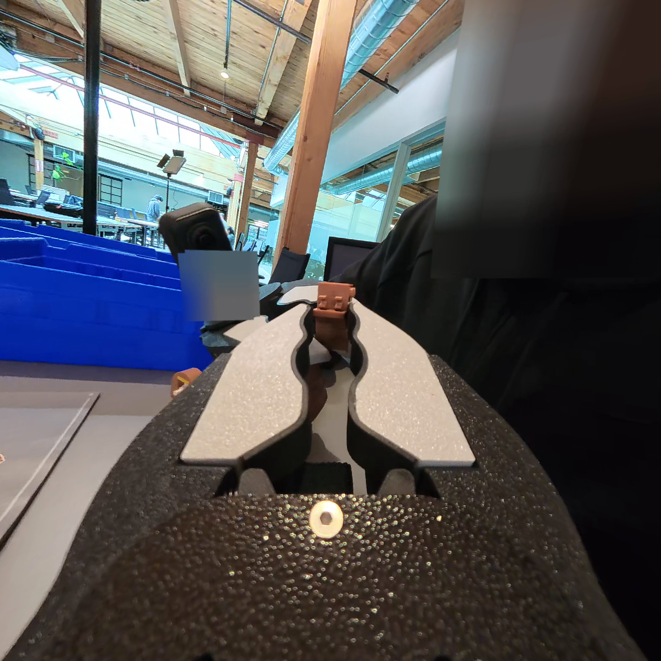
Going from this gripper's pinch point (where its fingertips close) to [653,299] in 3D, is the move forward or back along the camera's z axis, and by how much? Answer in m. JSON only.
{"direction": "forward", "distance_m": 0.039}

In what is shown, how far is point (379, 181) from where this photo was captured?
4.442 m

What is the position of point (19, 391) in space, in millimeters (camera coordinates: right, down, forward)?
(-267, 53, 238)

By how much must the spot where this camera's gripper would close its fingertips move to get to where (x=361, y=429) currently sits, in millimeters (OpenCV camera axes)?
(8, 35, -74)

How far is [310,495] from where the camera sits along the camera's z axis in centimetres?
19.1

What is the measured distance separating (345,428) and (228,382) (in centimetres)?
24.4

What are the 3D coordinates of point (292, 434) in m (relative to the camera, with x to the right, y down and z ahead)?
(-0.009, 0.026, 0.069)

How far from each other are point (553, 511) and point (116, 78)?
7081mm

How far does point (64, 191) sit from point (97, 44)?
4588mm

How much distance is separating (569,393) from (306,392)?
0.228 m

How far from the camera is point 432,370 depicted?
0.287 feet

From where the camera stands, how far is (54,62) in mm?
4172

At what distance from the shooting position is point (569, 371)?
21.0cm

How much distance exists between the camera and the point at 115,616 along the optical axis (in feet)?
0.127

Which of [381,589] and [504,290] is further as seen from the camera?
[504,290]

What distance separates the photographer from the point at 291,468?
0.247 feet

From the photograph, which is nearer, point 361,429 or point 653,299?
point 361,429

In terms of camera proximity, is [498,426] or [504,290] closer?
[498,426]

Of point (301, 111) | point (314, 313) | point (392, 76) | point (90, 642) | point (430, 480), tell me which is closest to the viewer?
point (90, 642)

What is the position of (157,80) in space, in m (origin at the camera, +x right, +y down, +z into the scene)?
(-2.926, -4.216, 4.681)

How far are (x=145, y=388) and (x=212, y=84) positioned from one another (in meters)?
6.446

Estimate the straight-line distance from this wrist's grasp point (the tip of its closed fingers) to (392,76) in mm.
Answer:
4451

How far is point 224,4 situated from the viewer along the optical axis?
312.7cm

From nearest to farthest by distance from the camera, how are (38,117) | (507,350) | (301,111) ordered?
(507,350), (301,111), (38,117)

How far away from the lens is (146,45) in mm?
4089

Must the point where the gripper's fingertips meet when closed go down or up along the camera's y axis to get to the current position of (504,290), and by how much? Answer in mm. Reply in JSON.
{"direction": "up", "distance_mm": 28}

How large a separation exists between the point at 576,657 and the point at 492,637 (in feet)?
0.034
